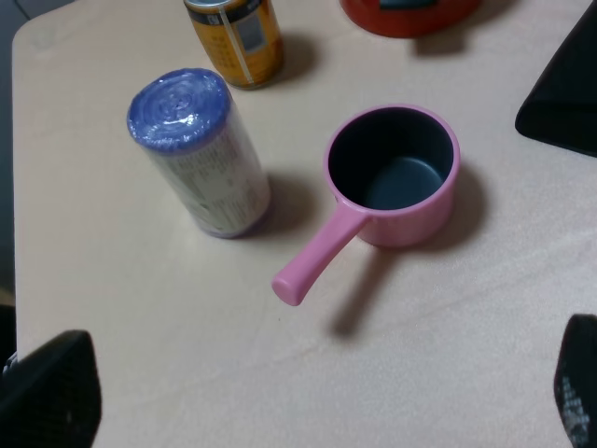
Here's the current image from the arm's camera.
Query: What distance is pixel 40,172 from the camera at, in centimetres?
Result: About 50 centimetres from the camera.
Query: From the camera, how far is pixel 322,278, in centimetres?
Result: 38 centimetres or so.
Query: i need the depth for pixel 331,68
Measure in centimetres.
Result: The camera is 49 centimetres from pixel 331,68.
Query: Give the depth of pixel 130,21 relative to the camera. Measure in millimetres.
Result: Depth: 592 millimetres.
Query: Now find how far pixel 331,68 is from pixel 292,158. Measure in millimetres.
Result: About 100 millimetres.
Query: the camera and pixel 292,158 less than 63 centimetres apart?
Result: Yes
